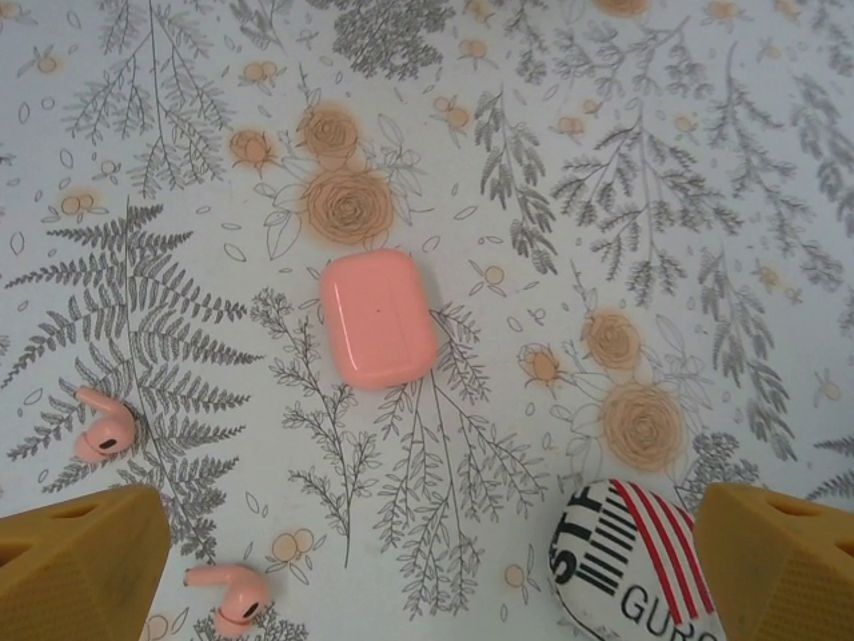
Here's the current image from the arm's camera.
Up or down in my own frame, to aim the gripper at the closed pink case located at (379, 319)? Down.
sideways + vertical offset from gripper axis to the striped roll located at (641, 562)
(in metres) 0.079 metres to the right, then 0.096 metres down.
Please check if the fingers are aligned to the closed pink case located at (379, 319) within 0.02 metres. No.
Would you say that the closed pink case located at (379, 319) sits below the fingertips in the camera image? No.
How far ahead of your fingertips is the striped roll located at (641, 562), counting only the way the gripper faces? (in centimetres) About 6.6 centimetres.
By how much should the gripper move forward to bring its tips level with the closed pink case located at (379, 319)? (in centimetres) About 12.8 centimetres.
